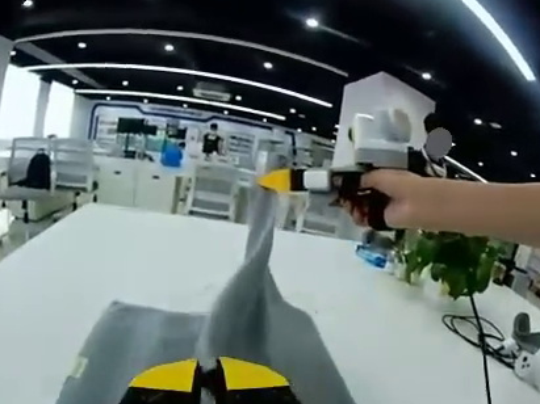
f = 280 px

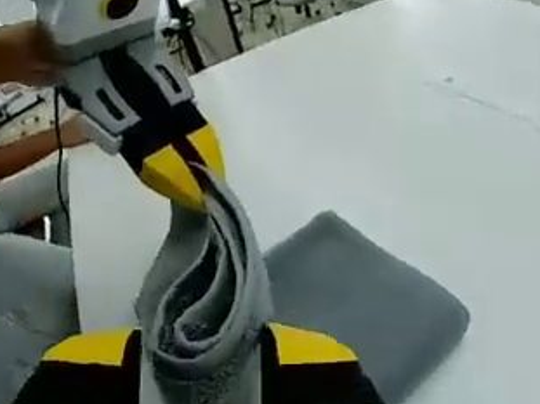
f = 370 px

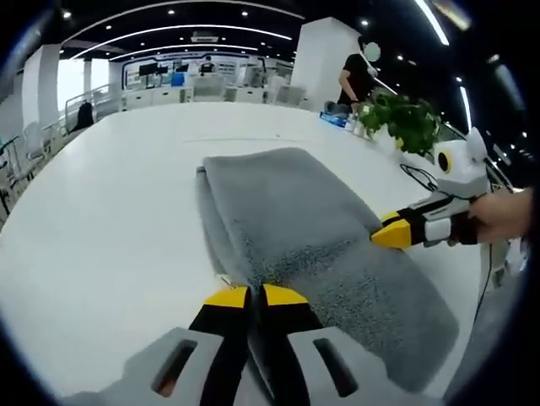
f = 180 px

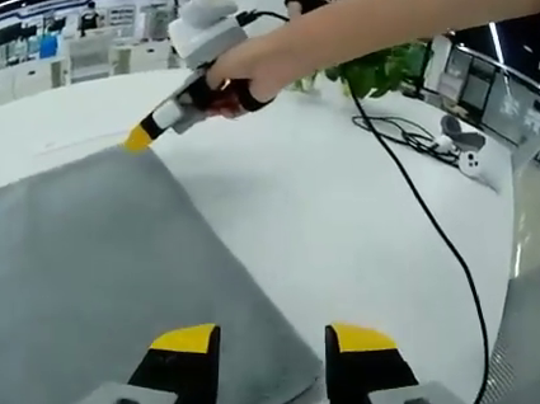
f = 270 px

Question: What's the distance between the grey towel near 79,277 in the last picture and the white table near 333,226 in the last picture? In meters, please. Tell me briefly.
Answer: About 0.25 meters.

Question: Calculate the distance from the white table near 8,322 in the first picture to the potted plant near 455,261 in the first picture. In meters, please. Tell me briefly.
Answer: Estimated: 1.05 meters.

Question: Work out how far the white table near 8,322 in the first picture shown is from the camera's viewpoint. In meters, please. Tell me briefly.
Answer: It's roughly 0.25 meters from the lens.

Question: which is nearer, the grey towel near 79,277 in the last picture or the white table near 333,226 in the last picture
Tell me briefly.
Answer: The grey towel is closer to the camera.

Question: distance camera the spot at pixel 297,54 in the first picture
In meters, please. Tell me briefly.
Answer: It's roughly 3.90 meters from the lens.

